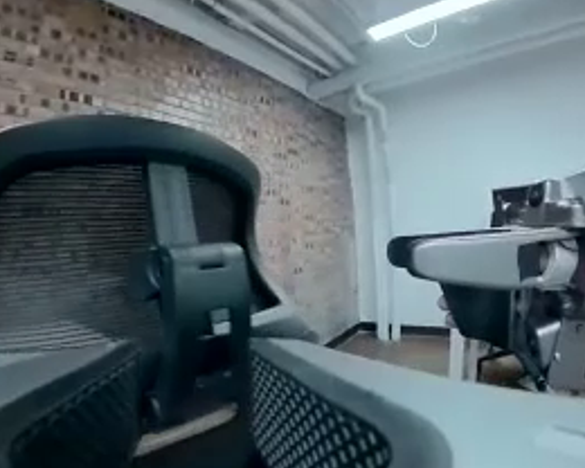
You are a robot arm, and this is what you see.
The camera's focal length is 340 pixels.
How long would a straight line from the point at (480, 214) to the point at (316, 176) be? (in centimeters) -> Estimated: 154 cm.
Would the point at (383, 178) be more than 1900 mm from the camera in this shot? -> Yep
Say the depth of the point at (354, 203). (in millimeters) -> It's about 3686 mm away.
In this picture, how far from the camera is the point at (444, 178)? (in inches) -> That's 126 in.
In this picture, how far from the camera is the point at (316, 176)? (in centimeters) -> 306 cm or so.
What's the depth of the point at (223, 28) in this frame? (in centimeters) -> Roughly 209 cm from the viewpoint.
